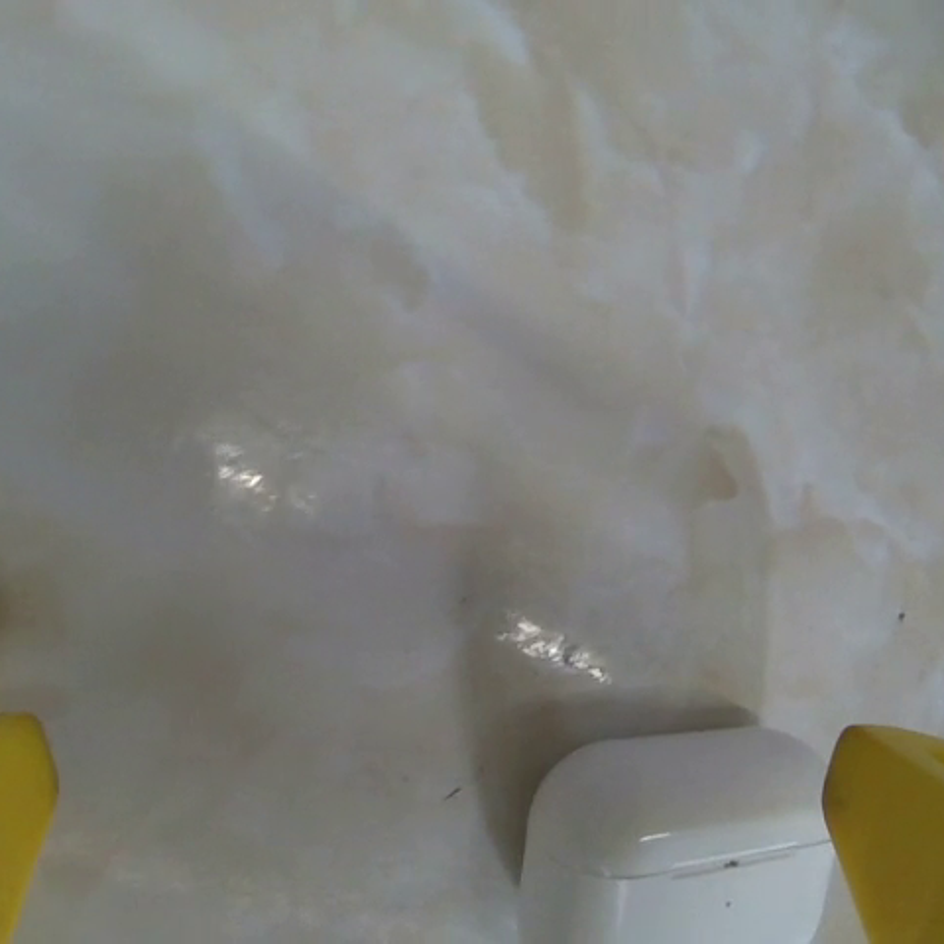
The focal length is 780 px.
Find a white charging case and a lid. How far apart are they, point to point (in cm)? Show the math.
White charging case: at (671, 836), depth ≈ 11.7 cm
Lid: at (640, 807), depth ≈ 11.7 cm
Offset in the image plane ≈ 0.7 cm
Depth offset = 11.7 - 11.7 = 0.0 cm
Straight-line distance = √(offset in the image plane² + depth offset²) = √(0.7² + 0.0²) = 0.7 cm
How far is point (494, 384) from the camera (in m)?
0.12
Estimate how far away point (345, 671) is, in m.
0.12
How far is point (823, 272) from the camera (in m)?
0.14
